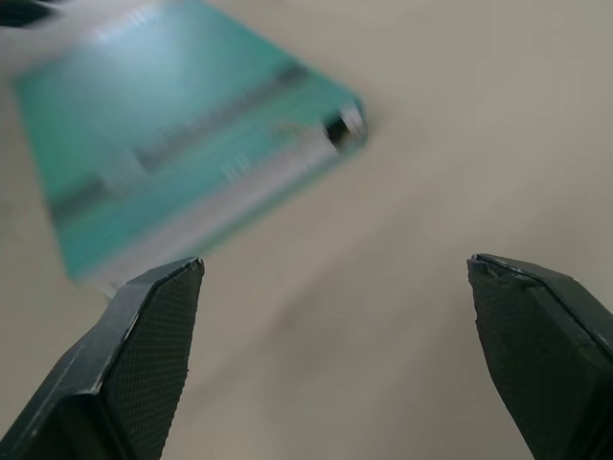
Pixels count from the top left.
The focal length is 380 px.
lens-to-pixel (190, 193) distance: 179 mm
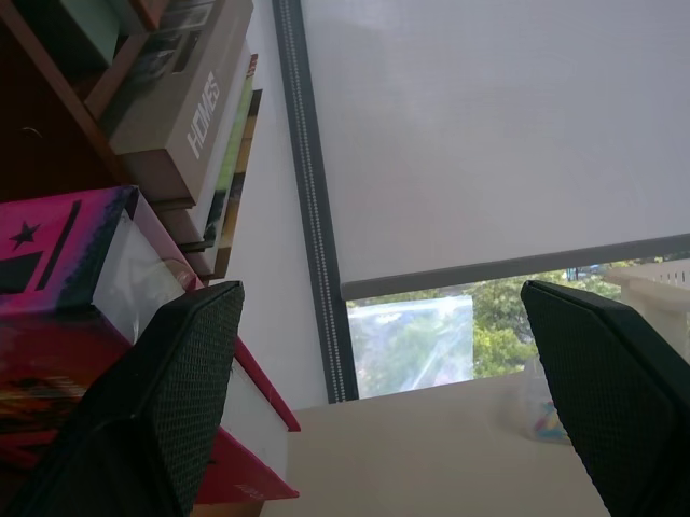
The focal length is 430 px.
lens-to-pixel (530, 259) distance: 750 mm
